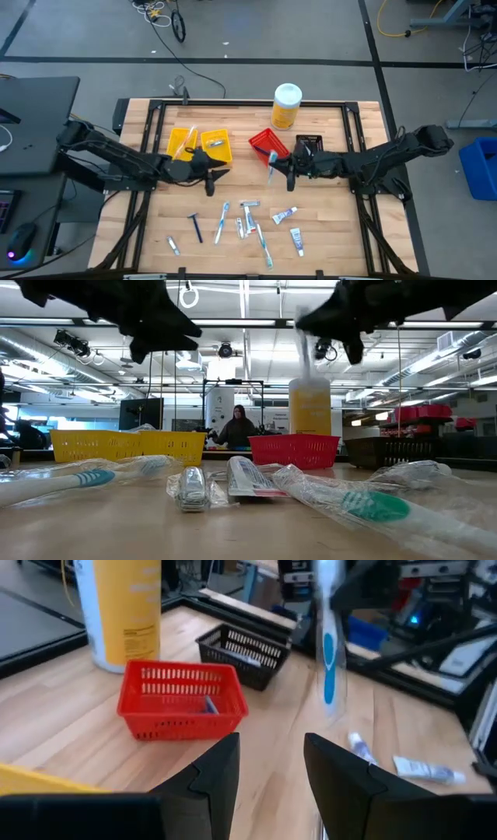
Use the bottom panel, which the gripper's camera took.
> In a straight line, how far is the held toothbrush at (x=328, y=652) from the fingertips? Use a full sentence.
Measured at the fingertips, my distance to the held toothbrush at (x=328, y=652) is 14.1 cm.
